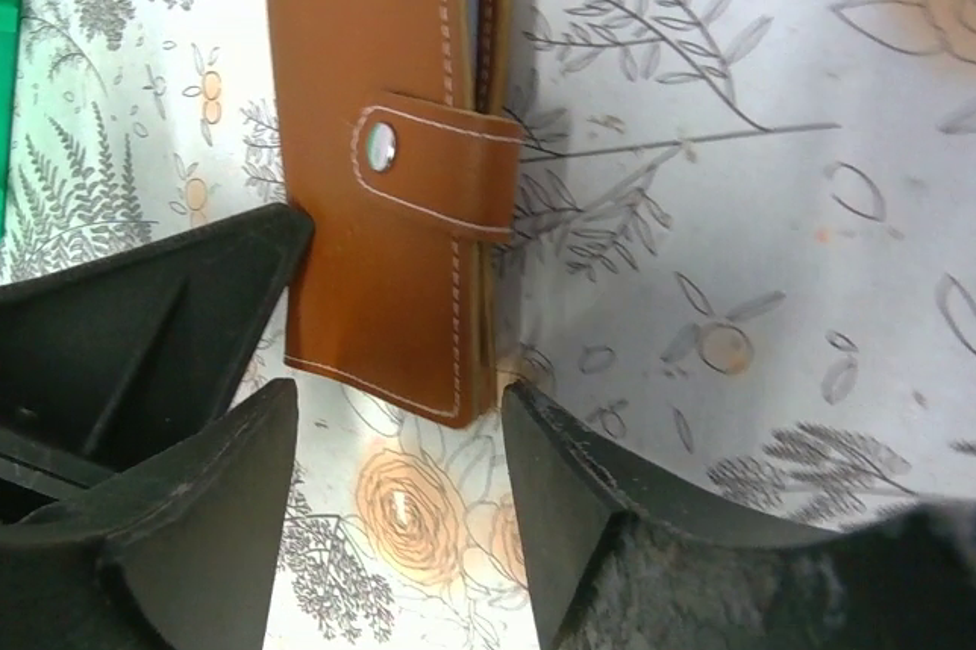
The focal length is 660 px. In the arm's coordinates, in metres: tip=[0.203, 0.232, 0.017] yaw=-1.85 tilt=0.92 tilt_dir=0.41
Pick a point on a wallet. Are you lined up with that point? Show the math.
Wallet: pixel (387, 12)
Going straight down, the gripper lands at: (412, 392)
Error right in the picture ~ -0.003 m
Error up in the picture ~ 0.081 m
Picture right, in the arm's axes = (cos(yaw), sin(yaw)) = (cos(-1.85), sin(-1.85)) = (-0.276, -0.961)
Picture up, in the arm's axes = (-sin(yaw), cos(yaw)) = (0.961, -0.276)
Move = error right * picture right + error up * picture up = -0.003 * (-0.276, -0.961) + 0.081 * (0.961, -0.276) = (0.079, -0.019) m
New position = tip + move = (0.203, 0.232) + (0.079, -0.019) = (0.282, 0.213) m
Distance to move = sqrt(0.079**2 + (-0.019)**2) = 0.081 m
Lined up (within 0.02 m)? 0.081 >= 0.02, so no
